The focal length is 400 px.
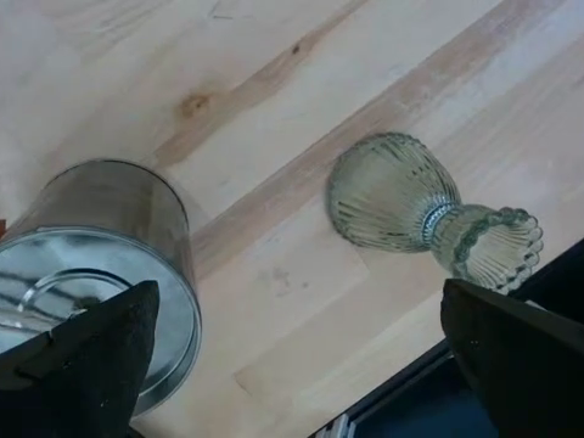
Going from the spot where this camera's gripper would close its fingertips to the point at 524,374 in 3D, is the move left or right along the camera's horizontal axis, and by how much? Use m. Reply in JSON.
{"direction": "right", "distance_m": 0.044}

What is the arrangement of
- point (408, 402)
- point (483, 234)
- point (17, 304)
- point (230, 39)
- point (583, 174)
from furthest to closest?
point (408, 402), point (583, 174), point (230, 39), point (483, 234), point (17, 304)

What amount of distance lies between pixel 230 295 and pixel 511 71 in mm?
206

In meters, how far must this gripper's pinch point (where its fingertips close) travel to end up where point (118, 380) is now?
0.05

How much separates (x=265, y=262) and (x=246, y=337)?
0.05 metres

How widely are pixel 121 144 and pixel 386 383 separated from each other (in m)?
0.25

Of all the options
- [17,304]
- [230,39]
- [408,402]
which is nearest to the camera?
[17,304]

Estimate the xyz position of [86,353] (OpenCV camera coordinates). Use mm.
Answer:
(-37, 25, 68)

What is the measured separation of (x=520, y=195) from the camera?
10.62 inches

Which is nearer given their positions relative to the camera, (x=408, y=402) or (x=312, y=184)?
(x=312, y=184)

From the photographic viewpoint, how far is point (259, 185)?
0.21m

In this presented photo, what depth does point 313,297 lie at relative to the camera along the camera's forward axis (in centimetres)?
25.1

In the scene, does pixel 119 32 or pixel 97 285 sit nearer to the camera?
pixel 97 285

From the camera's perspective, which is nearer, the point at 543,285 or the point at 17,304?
the point at 17,304

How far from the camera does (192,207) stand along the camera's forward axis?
0.21 meters

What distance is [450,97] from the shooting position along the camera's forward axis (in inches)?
8.97

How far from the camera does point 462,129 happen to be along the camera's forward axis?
9.37 inches

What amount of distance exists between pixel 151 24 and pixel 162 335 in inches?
5.25

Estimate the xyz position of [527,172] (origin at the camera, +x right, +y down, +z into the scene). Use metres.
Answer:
(0.150, -0.030, 0.264)

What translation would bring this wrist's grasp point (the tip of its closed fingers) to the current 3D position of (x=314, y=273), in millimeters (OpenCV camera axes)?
(13, 13, 135)

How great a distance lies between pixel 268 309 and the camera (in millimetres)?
244

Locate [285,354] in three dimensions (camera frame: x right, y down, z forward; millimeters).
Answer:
(-5, 90, 262)

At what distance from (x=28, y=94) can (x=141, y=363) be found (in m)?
0.14

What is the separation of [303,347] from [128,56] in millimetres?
201

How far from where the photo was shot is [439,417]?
31.9 cm

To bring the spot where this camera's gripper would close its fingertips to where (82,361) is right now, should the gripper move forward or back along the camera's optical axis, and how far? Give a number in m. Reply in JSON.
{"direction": "back", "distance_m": 0.043}

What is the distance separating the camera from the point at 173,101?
0.604 feet
